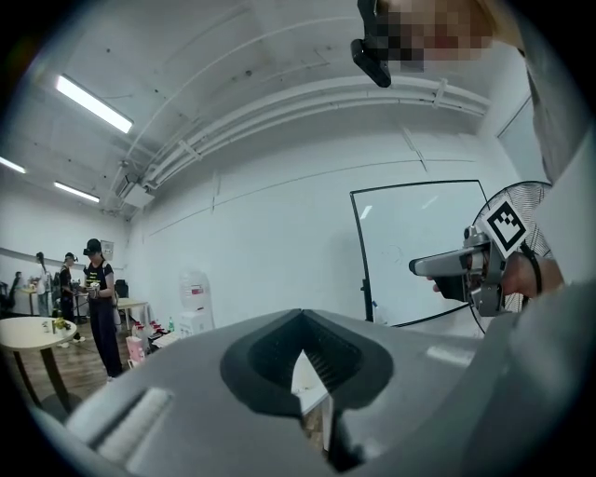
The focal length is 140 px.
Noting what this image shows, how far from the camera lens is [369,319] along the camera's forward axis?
0.721 metres

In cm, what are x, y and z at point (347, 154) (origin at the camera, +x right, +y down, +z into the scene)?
(50.4, -88.6, 128.5)

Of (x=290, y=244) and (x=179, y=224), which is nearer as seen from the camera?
(x=290, y=244)

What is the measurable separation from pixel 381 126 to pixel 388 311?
1897mm

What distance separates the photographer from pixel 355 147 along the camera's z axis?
50.37 inches

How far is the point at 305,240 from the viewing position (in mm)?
1237

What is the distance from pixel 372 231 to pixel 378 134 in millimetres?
1288

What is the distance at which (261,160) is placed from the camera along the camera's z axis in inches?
62.45

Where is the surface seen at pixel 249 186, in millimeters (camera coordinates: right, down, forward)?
(-588, -618, 1541)

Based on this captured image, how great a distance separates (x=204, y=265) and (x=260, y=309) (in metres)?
0.925

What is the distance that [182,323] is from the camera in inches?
44.62

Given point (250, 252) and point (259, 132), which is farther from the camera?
point (259, 132)

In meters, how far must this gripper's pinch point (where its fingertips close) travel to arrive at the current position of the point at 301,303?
1.154

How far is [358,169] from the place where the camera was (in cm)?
122.3

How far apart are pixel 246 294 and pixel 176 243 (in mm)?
1564

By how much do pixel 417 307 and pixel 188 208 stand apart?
2867 mm

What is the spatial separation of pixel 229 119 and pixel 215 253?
4.843 feet

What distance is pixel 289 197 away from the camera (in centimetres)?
136.3

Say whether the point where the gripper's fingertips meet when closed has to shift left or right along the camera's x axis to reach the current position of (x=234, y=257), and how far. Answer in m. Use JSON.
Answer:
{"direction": "left", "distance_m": 0.705}

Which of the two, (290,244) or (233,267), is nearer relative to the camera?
(290,244)

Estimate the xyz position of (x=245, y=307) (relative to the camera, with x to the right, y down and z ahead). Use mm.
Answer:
(-543, 693, 1285)

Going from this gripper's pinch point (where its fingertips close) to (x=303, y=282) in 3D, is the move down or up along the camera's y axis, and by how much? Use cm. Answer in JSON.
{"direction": "down", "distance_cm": 32.1}

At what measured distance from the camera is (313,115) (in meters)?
1.532

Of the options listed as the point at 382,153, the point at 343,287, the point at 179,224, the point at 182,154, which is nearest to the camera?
the point at 343,287

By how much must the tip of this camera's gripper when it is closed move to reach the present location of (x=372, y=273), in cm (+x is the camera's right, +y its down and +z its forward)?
(42.7, 14.8, 65.2)

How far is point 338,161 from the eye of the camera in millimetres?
1296

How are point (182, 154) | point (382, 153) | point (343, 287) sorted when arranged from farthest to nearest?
point (182, 154) → point (382, 153) → point (343, 287)
